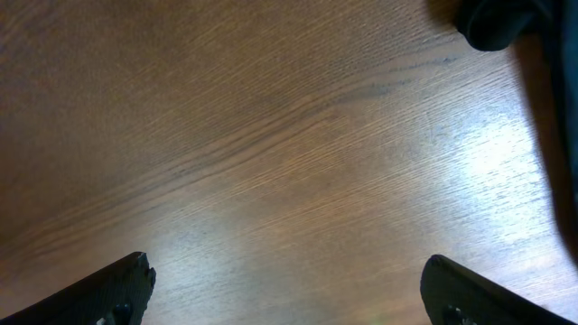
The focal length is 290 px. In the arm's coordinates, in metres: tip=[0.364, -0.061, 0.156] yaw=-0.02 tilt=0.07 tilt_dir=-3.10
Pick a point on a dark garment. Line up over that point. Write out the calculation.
Dark garment: at (492, 21)
Where the gripper would land: (301, 120)
Error right in the picture ≈ 0.120 m
Error up in the picture ≈ 0.075 m
Picture right, in the arm's axes = (cos(yaw), sin(yaw)) = (cos(-0.02), sin(-0.02)) = (1.000, -0.020)
Picture up, in the arm's axes = (-sin(yaw), cos(yaw)) = (0.020, 1.000)
Move = error right × picture right + error up × picture up = 0.120 × (1.000, -0.020) + 0.075 × (0.020, 1.000) = (0.121, 0.073) m
Target = tip + move = (0.364, -0.061) + (0.121, 0.073) = (0.485, 0.012) m
Length of the move = √(0.121² + 0.073²) = 0.141 m
Lined up before moving (within 0.02 m)? 0.141 ≥ 0.02, so no
